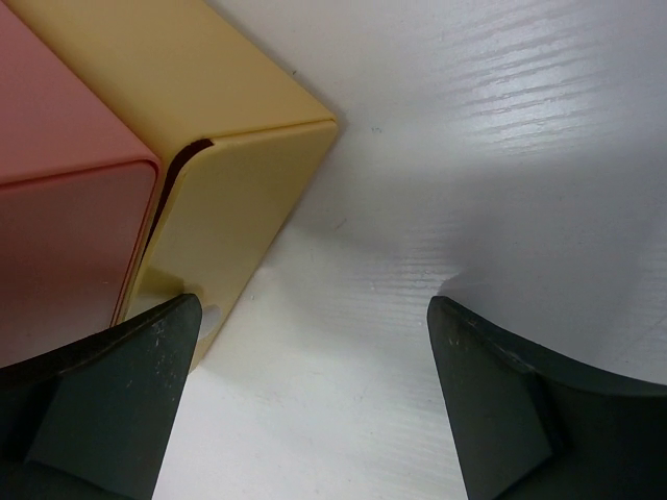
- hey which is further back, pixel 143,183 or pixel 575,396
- pixel 143,183
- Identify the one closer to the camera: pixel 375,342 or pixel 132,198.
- pixel 132,198
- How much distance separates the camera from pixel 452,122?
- 4.8 in
